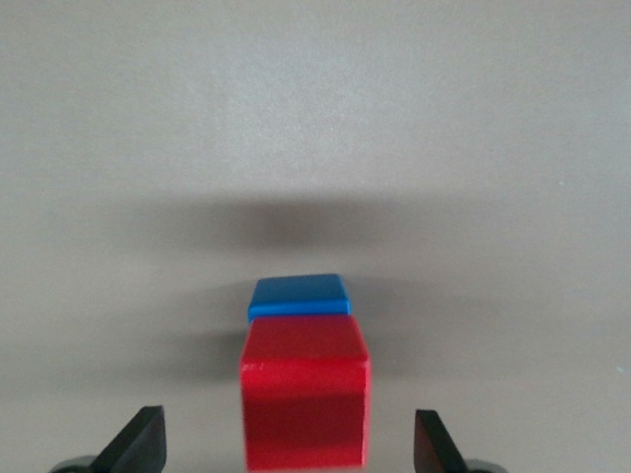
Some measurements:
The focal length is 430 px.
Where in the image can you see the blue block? (299, 296)
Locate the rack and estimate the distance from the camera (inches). Not found.
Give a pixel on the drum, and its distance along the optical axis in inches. Not in view.
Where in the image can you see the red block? (305, 405)
